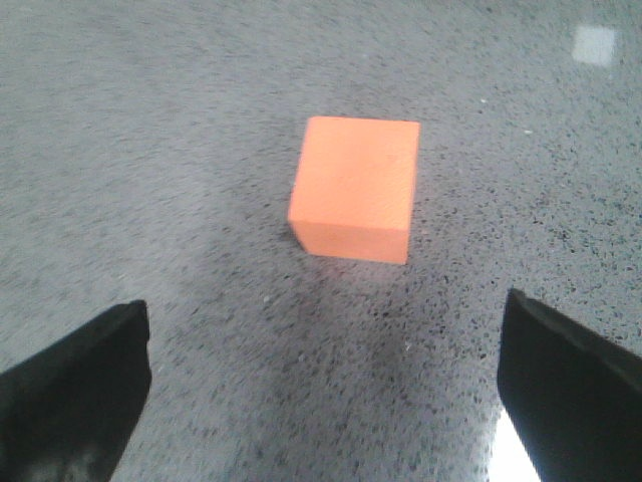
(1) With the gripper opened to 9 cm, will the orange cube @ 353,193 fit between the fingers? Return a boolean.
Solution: True
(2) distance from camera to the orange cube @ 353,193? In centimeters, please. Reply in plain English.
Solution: 24.5 cm.
